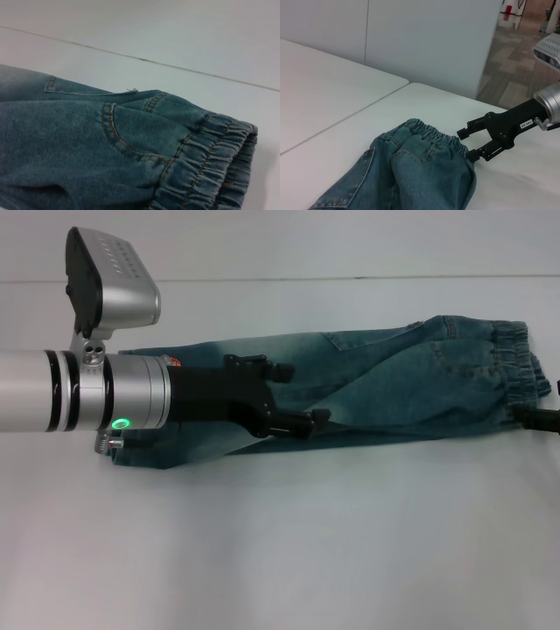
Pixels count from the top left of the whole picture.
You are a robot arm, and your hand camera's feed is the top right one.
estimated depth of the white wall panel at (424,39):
0.80 metres
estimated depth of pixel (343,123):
0.55 metres
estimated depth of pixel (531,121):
0.42 metres
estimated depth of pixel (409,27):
0.80 metres
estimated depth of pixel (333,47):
0.94 metres
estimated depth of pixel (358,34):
0.88 metres
